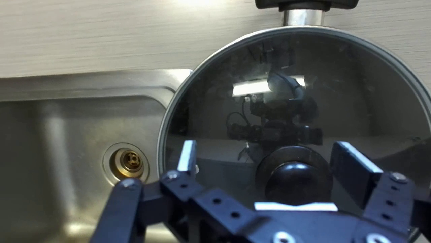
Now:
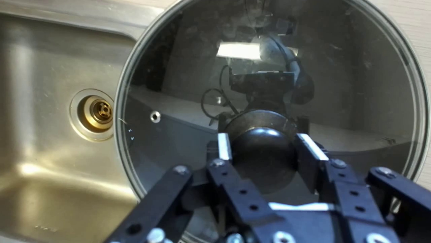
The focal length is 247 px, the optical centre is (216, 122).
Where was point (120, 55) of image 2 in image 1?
[140, 108]
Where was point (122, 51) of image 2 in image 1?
[141, 104]
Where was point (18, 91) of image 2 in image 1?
[56, 158]
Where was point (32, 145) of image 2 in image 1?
[75, 205]
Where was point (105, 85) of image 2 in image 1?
[131, 137]
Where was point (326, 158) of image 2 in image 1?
moved
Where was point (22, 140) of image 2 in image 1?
[65, 202]
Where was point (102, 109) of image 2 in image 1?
[131, 158]
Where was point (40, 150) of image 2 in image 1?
[82, 208]
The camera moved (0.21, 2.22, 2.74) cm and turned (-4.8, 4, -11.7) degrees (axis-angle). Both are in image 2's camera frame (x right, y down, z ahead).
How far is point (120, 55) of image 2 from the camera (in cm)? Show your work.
In image 1: (140, 108)
Lens distortion: small
With the camera's turn undone = (140, 108) rotated by (4.8, -4, 11.7) degrees = (127, 69)
Parallax in y = 69 - 55 = 14 px
Pixels from centre = 69 - 122 = -53 px
Depth = (focal length * move down - pixels from centre * move ahead) / parallax = (247 * 2.22 - (-53) * 2.74) / 14 = (548.34 - (-145.22)) / 14 = 693.56 / 14 = 49.5 cm
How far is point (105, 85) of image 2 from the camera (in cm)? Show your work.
In image 1: (131, 137)
Lens distortion: small
With the camera's turn undone = (131, 137) rotated by (4.8, -4, 11.7) degrees = (112, 97)
Parallax in y = 97 - 85 = 12 px
Pixels from centre = 97 - 122 = -25 px
Depth = (focal length * move down - pixels from centre * move ahead) / parallax = (247 * 2.22 - (-25) * 2.74) / 12 = (548.34 - (-68.5)) / 12 = 616.84 / 12 = 51.4 cm
